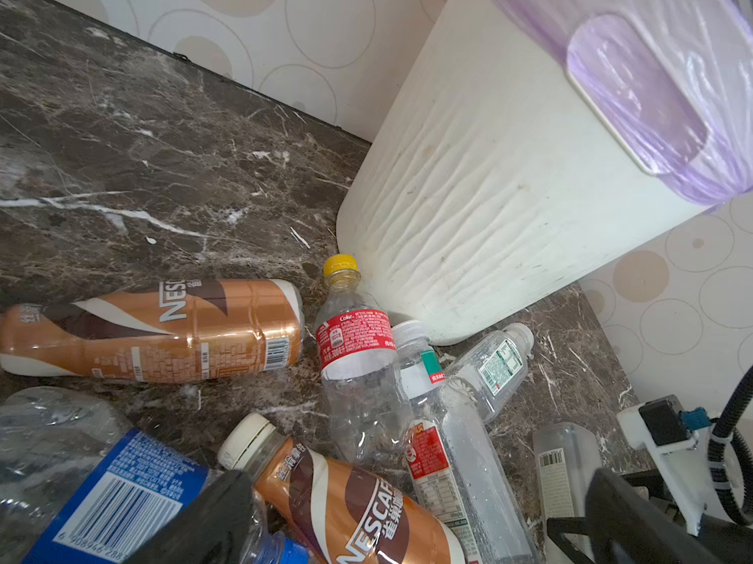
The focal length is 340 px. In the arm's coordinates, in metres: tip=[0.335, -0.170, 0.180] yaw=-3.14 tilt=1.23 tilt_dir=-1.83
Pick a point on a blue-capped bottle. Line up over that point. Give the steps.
Blue-capped bottle: pixel (58, 487)
Going straight down, the gripper lands at: (258, 541)
Error right in the picture ≈ -0.093 m
Error up in the picture ≈ 0.018 m
Picture right, in the arm's axes = (cos(yaw), sin(yaw)) = (cos(-3.14), sin(-3.14)) = (-1.000, -0.002)
Picture up, in the arm's axes = (-sin(yaw), cos(yaw)) = (0.002, -1.000)
Move = error right · picture right + error up · picture up = -0.093 · (-1.000, -0.002) + 0.018 · (0.002, -1.000) = (0.093, -0.018) m
Target = tip + move = (0.335, -0.170) + (0.093, -0.018) = (0.428, -0.188) m
Length of the move = √(0.093² + (-0.018)²) = 0.095 m
Lined up already (within 0.02 m)? 0.095 ≥ 0.02, so no
